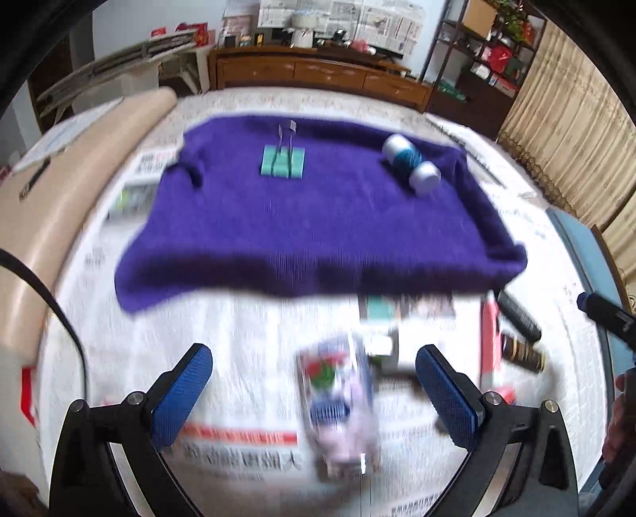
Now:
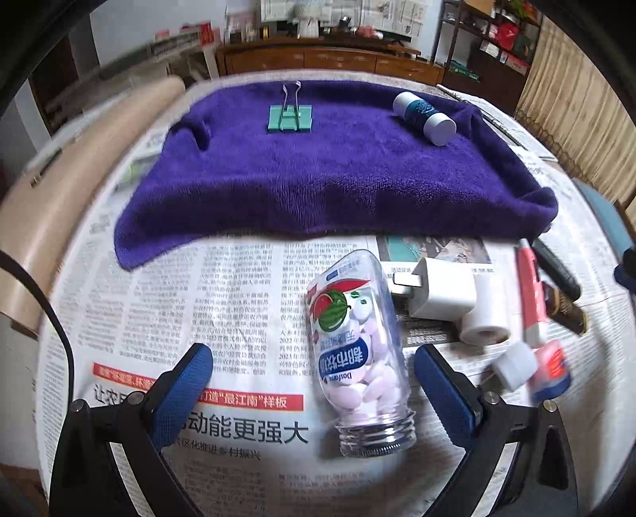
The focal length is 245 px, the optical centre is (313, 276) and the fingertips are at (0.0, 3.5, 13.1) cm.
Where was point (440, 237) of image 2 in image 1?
[413, 294]
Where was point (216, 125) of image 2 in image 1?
[210, 162]
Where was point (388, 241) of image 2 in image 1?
[367, 300]
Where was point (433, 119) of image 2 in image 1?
[419, 173]
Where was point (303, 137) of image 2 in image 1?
[294, 186]
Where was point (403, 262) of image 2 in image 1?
[379, 320]
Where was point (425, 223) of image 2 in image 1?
[401, 287]
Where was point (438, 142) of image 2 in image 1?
[422, 194]
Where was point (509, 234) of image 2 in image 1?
[477, 289]
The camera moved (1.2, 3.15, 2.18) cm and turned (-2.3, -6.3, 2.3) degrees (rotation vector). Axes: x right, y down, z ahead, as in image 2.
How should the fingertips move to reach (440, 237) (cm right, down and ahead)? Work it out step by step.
In image 1: (413, 294)
Lens distortion: too large to triangulate
Depth ~ 14.9 cm
Right of the camera ~ 8.6 cm
Down from the camera ~ -2.7 cm
From the fingertips = (right, down, depth) - fingertips = (8.6, -2.7, 14.9) - (0.0, 3.5, 13.1) = (8.6, -6.2, 1.8) cm
Between the fingers? no
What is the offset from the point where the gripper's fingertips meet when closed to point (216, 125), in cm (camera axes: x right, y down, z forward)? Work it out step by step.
In image 1: (210, 162)
Lens distortion: too large to triangulate
Depth ~ 20.3 cm
Right of the camera ~ -10.1 cm
Down from the camera ~ -15.6 cm
From the fingertips = (right, down, depth) - fingertips = (-10.1, -15.6, 20.3) - (0.0, 3.5, 13.1) = (-10.1, -19.1, 7.2) cm
Between the fingers? no
